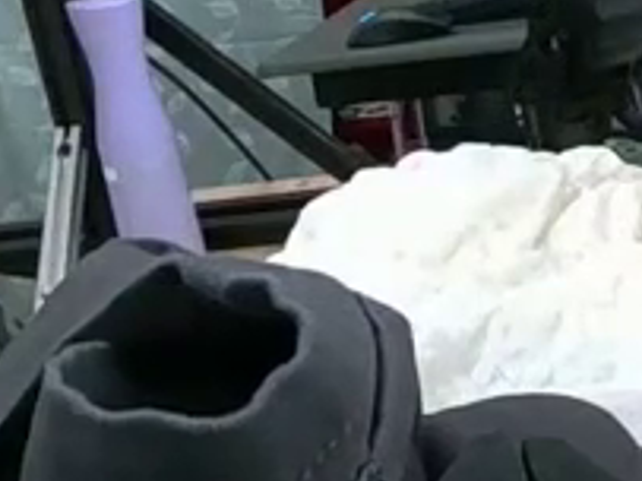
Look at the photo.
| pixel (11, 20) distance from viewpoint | 2524 millimeters |
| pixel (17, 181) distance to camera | 2648 millimeters |
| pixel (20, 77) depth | 2564 millimeters |
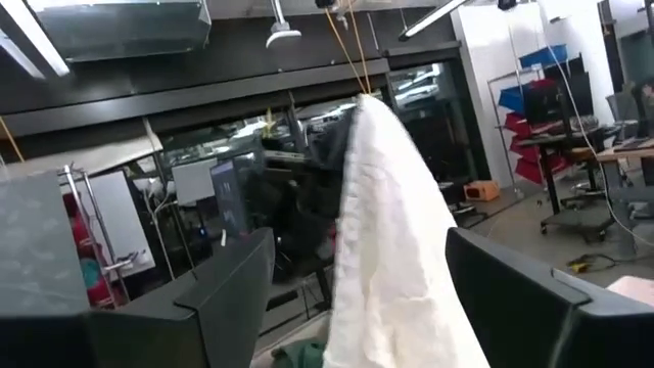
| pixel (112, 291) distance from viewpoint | 2155 millimeters |
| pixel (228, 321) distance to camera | 71 millimeters |
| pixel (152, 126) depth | 3355 millimeters |
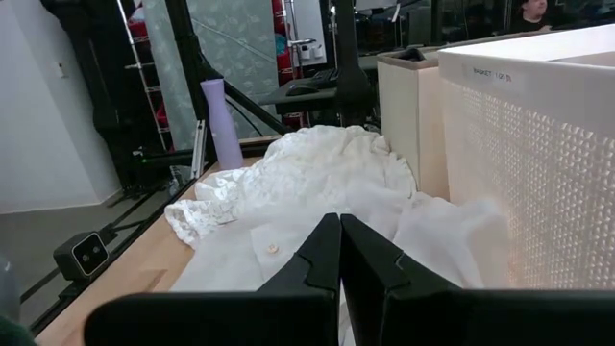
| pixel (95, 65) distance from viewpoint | 2310 millimeters |
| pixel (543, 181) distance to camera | 179 millimeters |
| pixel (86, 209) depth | 2678 millimeters |
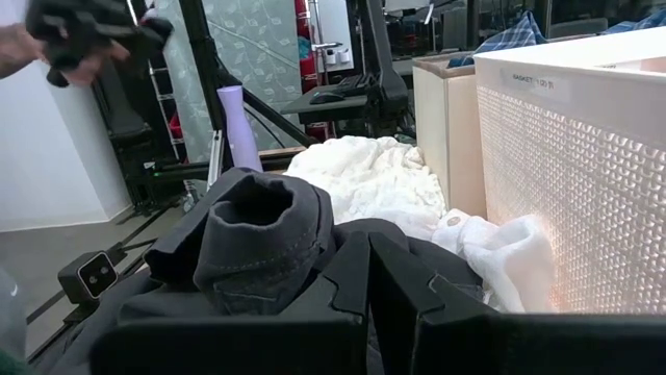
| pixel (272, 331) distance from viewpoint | 34 millimeters |
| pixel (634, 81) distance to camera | 125 millimeters |
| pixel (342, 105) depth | 1167 millimeters |
